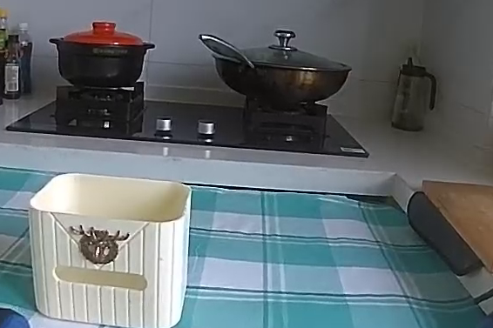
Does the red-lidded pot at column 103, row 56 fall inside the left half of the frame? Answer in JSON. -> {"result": "yes"}
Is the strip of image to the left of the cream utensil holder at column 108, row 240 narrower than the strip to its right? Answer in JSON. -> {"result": "yes"}
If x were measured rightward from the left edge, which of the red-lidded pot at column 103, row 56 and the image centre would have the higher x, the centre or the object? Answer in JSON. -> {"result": "the centre"}
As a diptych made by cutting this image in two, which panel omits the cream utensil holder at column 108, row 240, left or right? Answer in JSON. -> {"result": "right"}
